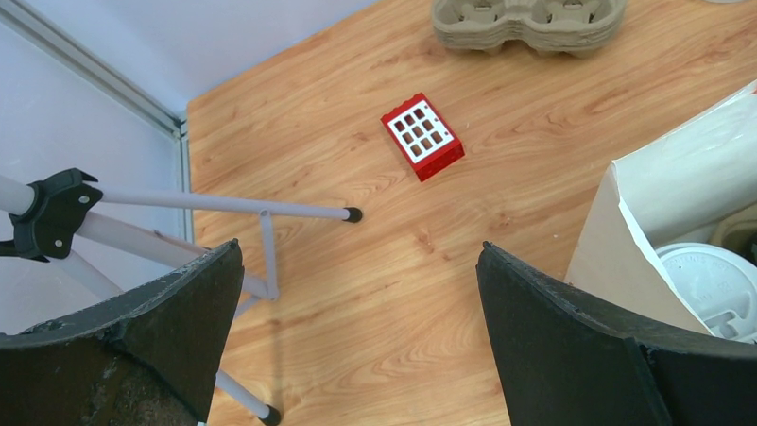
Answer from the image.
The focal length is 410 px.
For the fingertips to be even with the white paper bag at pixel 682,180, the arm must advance 76 millimeters.
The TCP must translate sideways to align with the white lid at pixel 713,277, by 235 millimeters to the right.
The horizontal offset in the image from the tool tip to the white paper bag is 184 millimeters to the right.
